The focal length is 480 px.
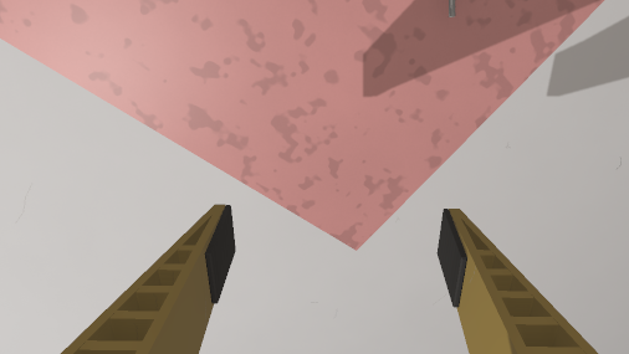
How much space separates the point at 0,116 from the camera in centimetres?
22.9

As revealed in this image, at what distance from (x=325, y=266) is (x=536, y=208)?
4.71 inches

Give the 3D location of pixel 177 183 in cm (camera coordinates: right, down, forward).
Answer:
(-6.9, 0.3, 24.5)

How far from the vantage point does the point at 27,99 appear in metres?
0.224

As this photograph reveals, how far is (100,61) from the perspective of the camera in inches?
8.44

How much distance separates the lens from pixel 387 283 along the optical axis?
27.6 centimetres

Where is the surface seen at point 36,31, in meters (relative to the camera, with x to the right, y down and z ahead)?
(-0.115, -0.060, 0.209)

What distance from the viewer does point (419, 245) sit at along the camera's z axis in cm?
26.2

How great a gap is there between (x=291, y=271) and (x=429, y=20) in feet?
0.501

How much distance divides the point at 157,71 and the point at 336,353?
0.203 meters

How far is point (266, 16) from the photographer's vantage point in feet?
0.665

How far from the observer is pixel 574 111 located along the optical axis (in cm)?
22.0

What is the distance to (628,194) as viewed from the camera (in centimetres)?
24.2

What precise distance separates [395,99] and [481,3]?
0.175 feet

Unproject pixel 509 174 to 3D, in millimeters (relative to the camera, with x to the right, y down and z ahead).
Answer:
(99, -1, 238)

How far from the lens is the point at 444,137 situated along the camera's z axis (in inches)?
8.98
